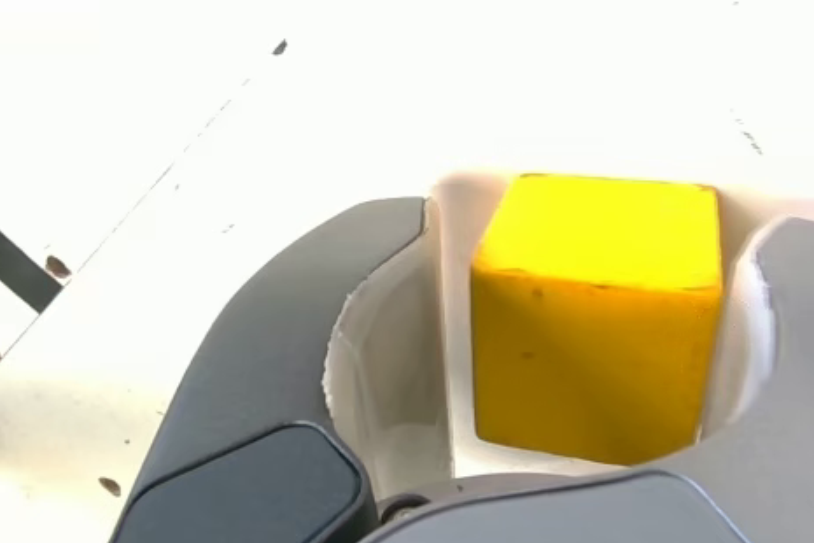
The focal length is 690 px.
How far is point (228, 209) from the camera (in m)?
0.175
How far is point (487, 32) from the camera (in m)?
0.133
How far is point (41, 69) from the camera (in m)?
0.170
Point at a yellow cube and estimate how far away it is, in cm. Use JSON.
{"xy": [597, 317], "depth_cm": 10.9}
